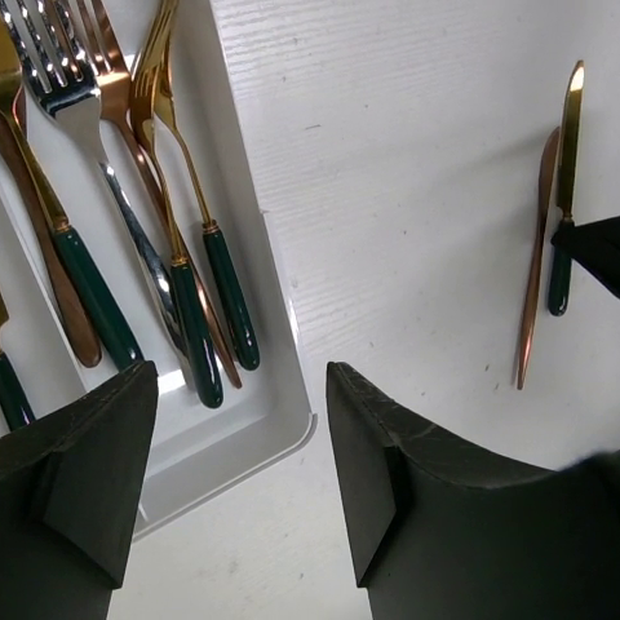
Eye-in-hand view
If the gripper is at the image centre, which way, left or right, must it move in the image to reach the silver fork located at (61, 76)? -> Left
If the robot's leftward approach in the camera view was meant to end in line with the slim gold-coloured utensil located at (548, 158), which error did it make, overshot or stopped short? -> Overshot
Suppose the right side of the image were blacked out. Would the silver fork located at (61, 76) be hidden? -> No
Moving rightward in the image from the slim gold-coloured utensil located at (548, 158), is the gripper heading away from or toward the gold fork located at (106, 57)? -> Away from
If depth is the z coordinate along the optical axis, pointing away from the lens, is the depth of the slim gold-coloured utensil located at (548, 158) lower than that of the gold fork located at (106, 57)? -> No
